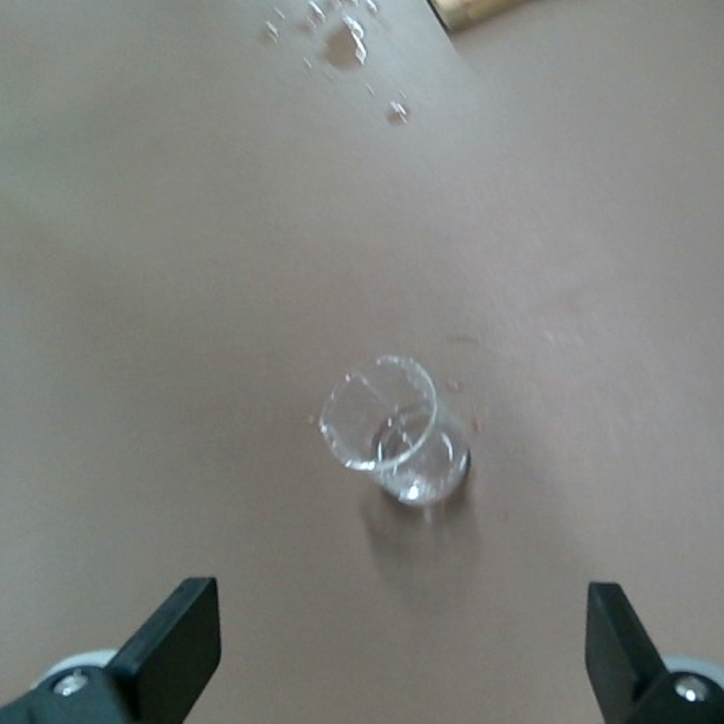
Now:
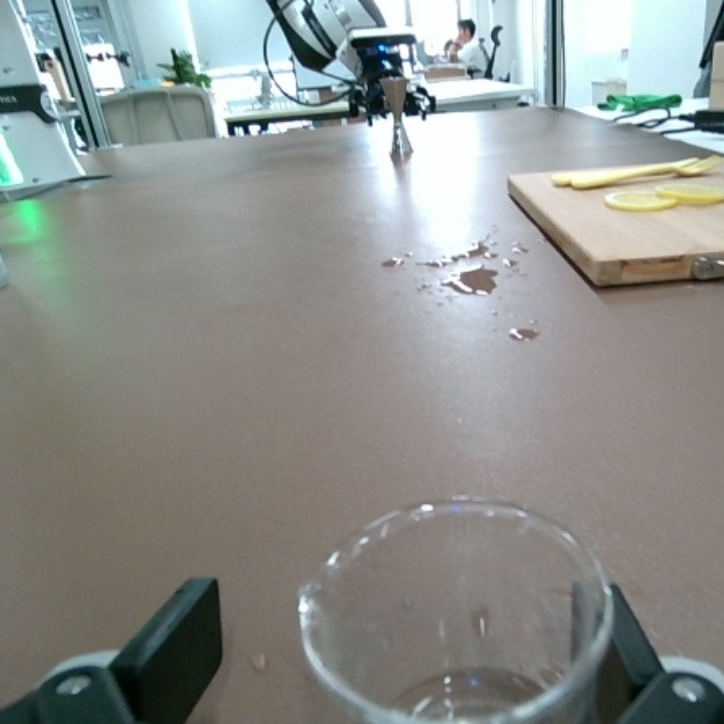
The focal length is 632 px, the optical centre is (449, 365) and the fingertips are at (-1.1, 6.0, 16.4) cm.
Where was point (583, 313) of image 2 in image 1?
[441, 72]
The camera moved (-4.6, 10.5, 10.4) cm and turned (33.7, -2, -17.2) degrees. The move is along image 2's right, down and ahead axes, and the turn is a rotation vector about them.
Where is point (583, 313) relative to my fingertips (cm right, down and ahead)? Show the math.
Same point in image 1: (441, 72)
Lens distortion: small
Without the rotation = (441, 72) rotated by (-33.7, 2, 17.2) degrees = (489, 471)
Disparity in y = 471 - 313 = 158 px
Pixels from centre = 471 - 365 = 106 px
Depth = (focal length * move down - pixels from centre * move ahead) / disparity = (632 * 10.5 - 106 * 10.4) / 158 = (6636 - 1102.4) / 158 = 5533.6 / 158 = 35.0 cm
Right of the camera = (x - centre x) * depth / focal length = (583 - 449) * 35.0 / 632 = 7.4 cm
Down from the camera = (y - centre y) * depth / focal length = (313 - 365) * 35.0 / 632 = -2.9 cm
Offset = (right, down, depth) - fingertips = (7.4, -2.9, 35.0) - (-1.1, 6.0, 16.4) = (8.5, -8.9, 18.6) cm
If I closed now, would that point be between the fingertips? no
